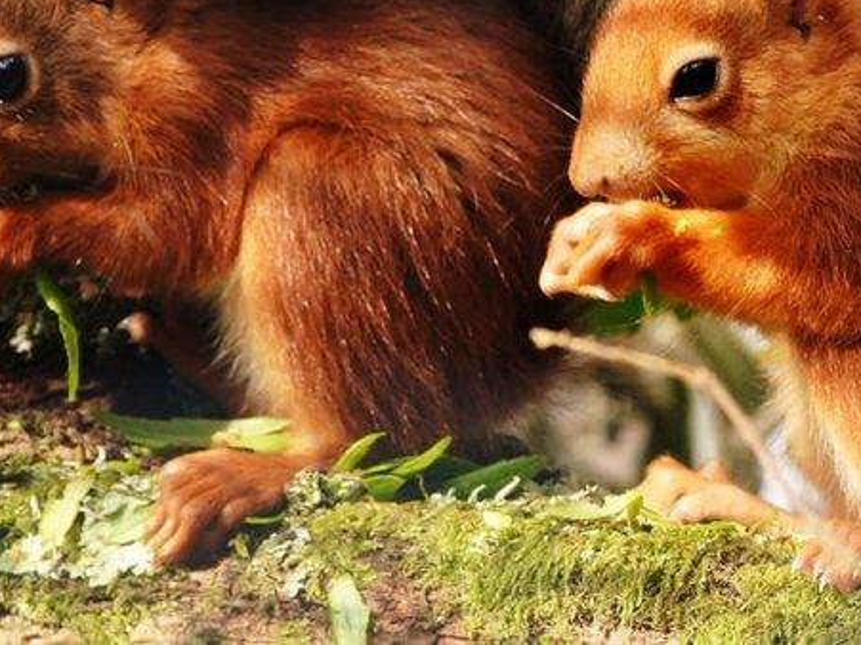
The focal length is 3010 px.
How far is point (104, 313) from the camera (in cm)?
55.5
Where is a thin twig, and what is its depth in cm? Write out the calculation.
Pixel: (693, 382)
Opposite edges: (529, 329), (808, 514)
Apparent size = sqrt((808 - 529)^2 + (514 - 329)^2) = 335 px
Real size ≈ 4.7 cm
Depth = focal length * real size / apparent size = 3010 * 4.7 / 335 = 42.2 cm
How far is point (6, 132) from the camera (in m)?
0.514
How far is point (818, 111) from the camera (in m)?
0.483
